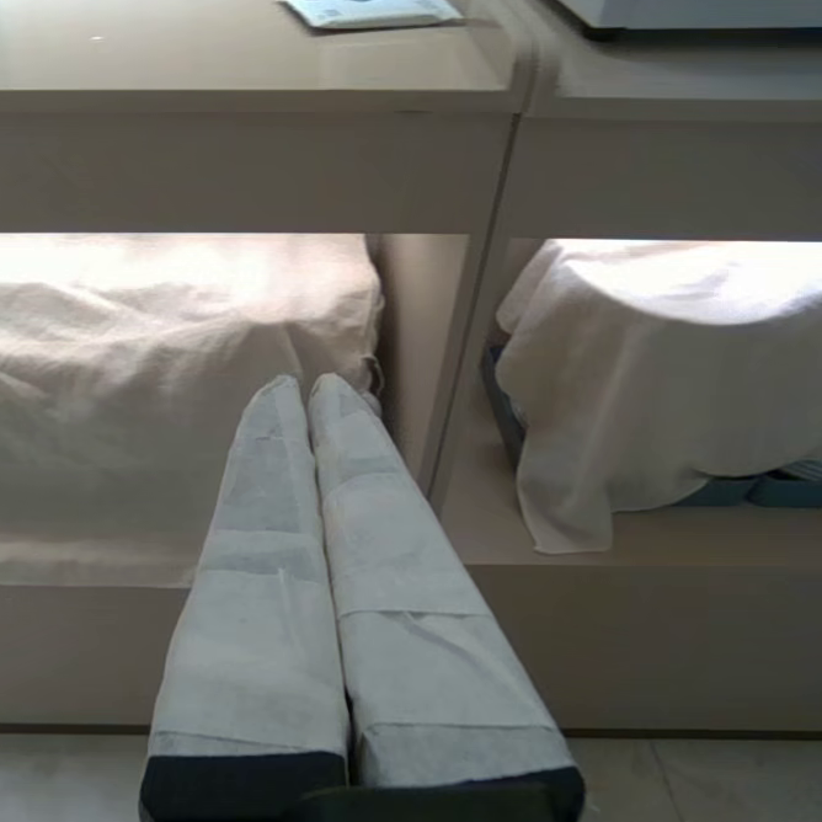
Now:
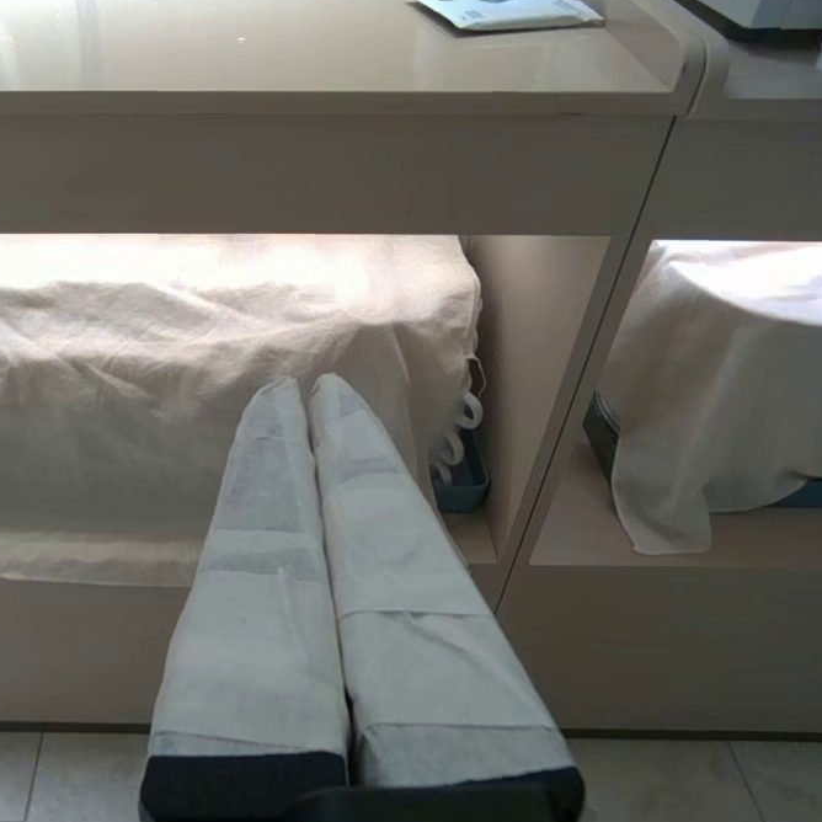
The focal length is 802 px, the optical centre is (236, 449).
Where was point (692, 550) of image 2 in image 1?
[593, 549]
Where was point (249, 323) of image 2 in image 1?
[146, 322]
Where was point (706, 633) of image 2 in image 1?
[616, 631]
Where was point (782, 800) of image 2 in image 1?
[701, 798]
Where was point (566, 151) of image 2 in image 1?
[412, 149]
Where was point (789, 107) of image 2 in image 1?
[626, 105]
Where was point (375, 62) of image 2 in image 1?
[223, 60]
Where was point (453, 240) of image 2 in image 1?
[357, 239]
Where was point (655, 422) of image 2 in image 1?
[558, 421]
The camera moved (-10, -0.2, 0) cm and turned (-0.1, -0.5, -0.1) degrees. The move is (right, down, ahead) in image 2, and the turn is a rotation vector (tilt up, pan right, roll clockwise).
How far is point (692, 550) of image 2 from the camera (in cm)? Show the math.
Match in image 1: (593, 549)
Lens distortion: small
Without the rotation = (593, 549) rotated by (0.1, 0.5, 0.1) degrees = (601, 549)
Shift in x = 601 - 692 = -91 px
Pixels from centre = 601 - 236 = 365 px
Depth = (focal length · move right - pixels from centre · move ahead) / shift = (802 · (-10) - 365 · 0) / (-91) = (-8020 - 0) / (-91) = -8020 / (-91) = 88.1 cm
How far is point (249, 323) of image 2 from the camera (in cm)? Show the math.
Match in image 1: (146, 322)
Lens distortion: small
Without the rotation = (146, 322) rotated by (0.1, 0.5, 0.1) degrees = (153, 321)
Shift in x = 153 - 249 = -96 px
Pixels from centre = 153 - 236 = -83 px
Depth = (focal length · move right - pixels from centre · move ahead) / shift = (802 · (-10) - (-83) · 0) / (-96) = (-8020 - 0) / (-96) = -8020 / (-96) = 83.5 cm
